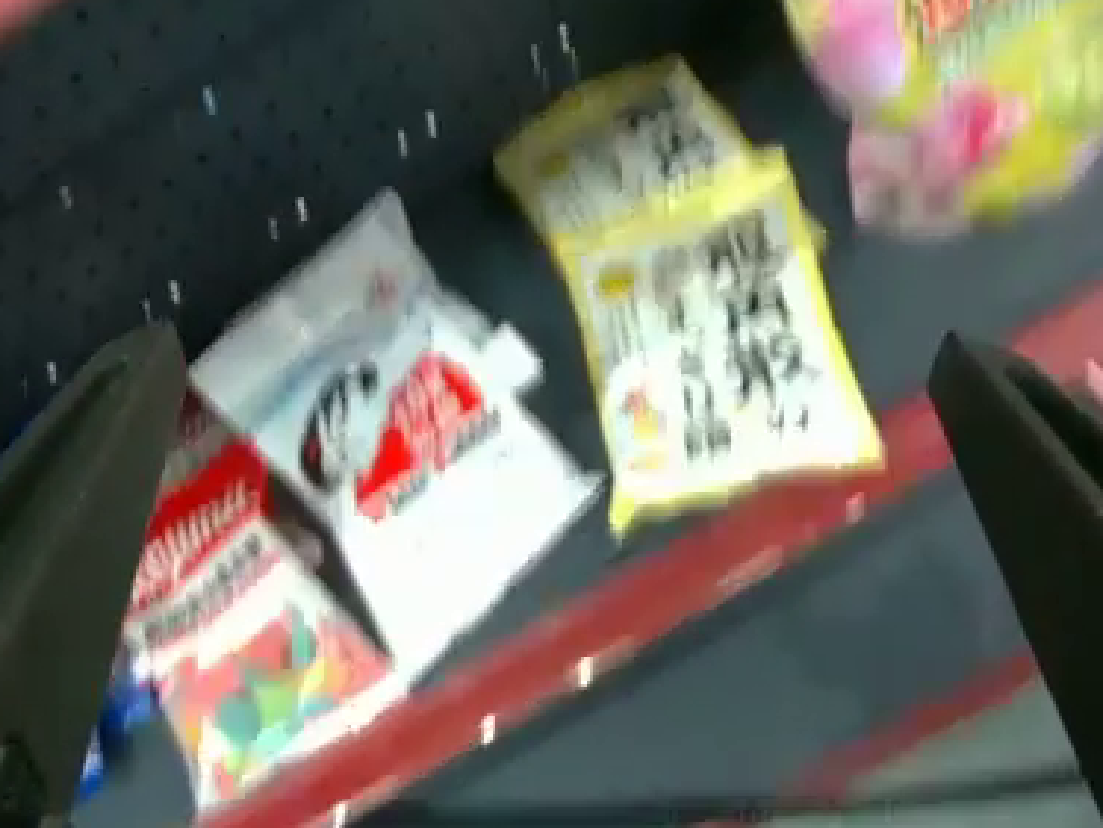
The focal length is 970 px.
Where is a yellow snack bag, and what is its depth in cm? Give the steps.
Location: (732, 405)
Edges: (590, 368), (827, 307)
Span in pixels = sqrt((827 - 590)**2 + (368 - 307)**2) = 245 px
Physical span ~ 12.2 cm
Depth = focal length * physical span / span in pixels = 970 * 12.2 / 245 = 48.3 cm
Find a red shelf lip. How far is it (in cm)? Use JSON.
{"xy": [573, 646], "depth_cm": 48.6}
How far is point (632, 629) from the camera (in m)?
0.49
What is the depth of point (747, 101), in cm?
57.7
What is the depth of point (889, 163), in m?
0.47
